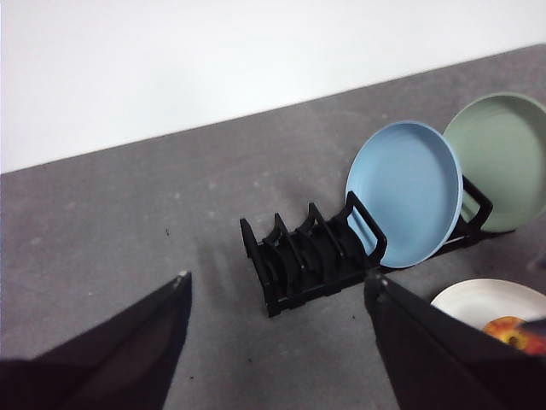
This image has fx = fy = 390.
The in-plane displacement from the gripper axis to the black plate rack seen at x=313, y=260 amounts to 4.9 cm right and 19.9 cm down.
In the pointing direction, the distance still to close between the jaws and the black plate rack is 38.1 cm.
